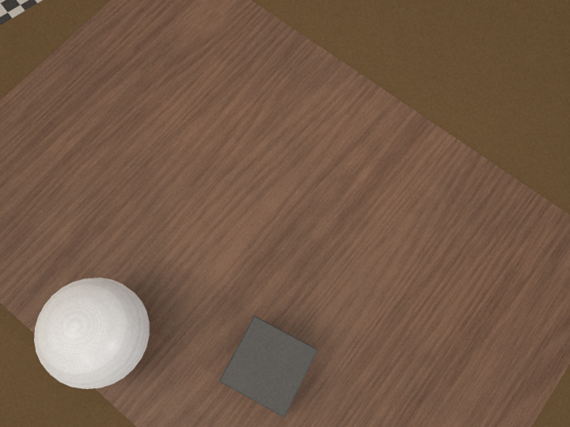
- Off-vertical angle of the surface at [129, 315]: 35°
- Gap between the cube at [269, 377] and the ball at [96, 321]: 0.043 m
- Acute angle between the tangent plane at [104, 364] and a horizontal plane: 50°
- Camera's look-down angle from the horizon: 72°
